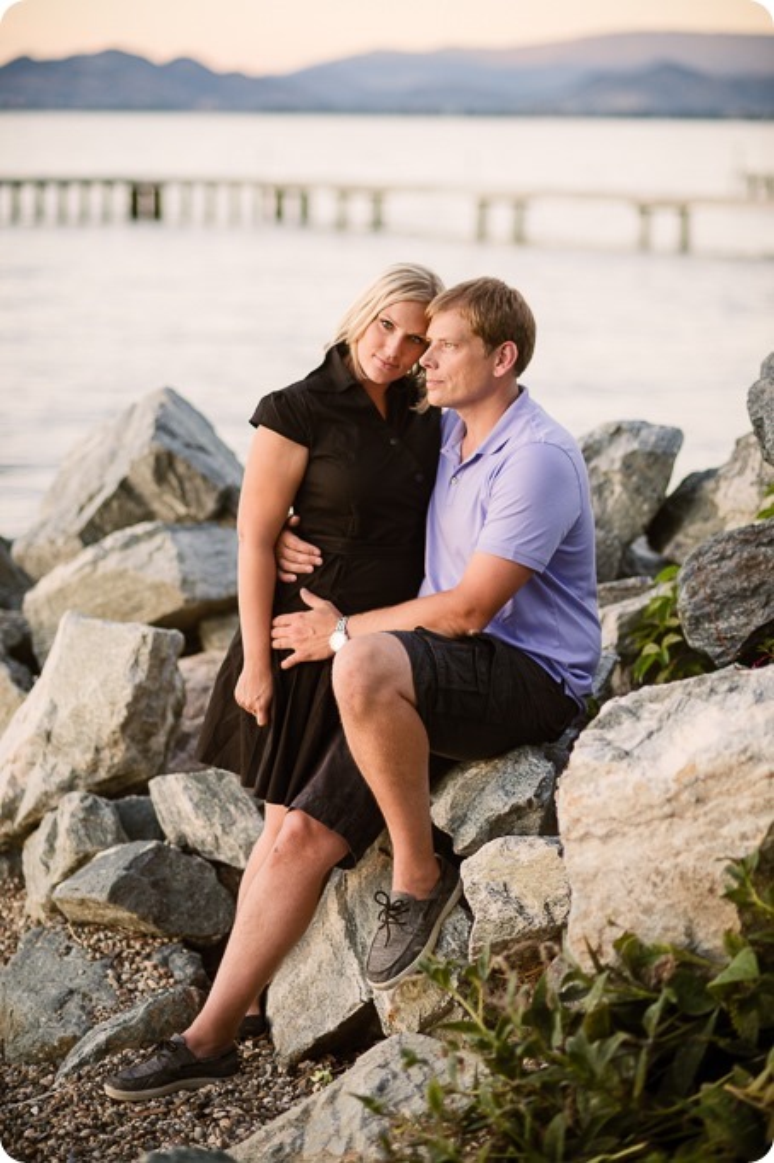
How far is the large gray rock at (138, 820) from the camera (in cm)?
489.1
